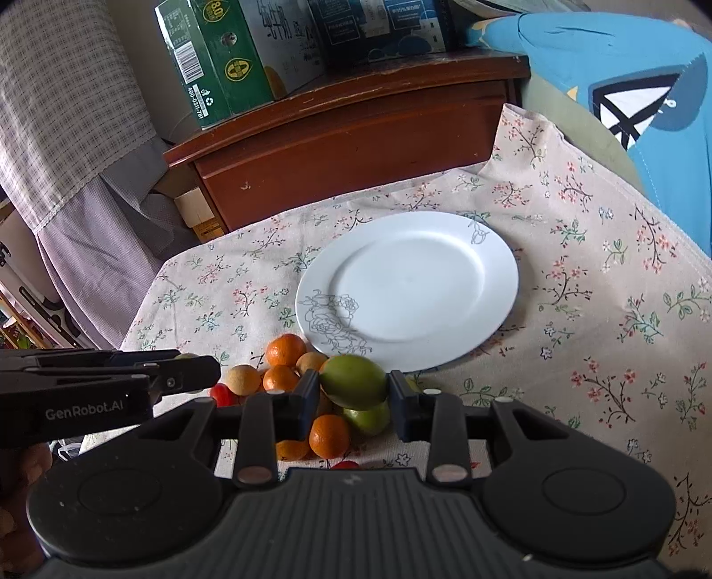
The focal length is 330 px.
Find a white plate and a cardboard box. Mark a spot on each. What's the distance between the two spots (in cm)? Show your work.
White plate: at (409, 292), depth: about 29.7 cm
Cardboard box: at (357, 30), depth: about 45.9 cm
Offset across the image: about 48.6 cm
Depth offset = 45.9 - 29.7 = 16.2 cm
Straight-line distance = sqrt(offset across the image^2 + depth offset^2) = sqrt(48.6^2 + 16.2^2) = 51.2 cm
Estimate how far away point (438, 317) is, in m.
0.27
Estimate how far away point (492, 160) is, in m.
0.39
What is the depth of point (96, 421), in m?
0.08
